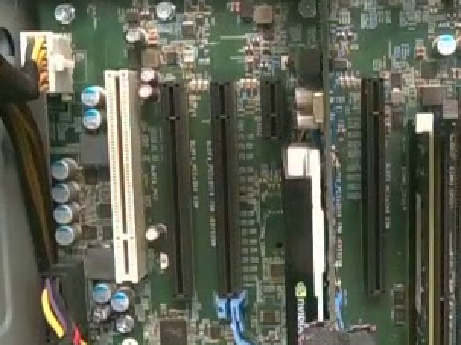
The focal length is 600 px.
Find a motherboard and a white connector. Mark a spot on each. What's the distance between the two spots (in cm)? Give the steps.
Motherboard: pixel (419, 208), depth ≈ 23.9 cm
White connector: pixel (120, 88), depth ≈ 23.7 cm
Gap across the image ≈ 12.7 cm
Depth gap = 23.9 − 23.7 = 0.2 cm
Distance = √(gap across the image² + depth gap²) = √(12.7² + 0.2²) = 12.7 cm
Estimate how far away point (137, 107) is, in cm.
24.4
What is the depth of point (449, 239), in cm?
25.2
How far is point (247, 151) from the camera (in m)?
0.25
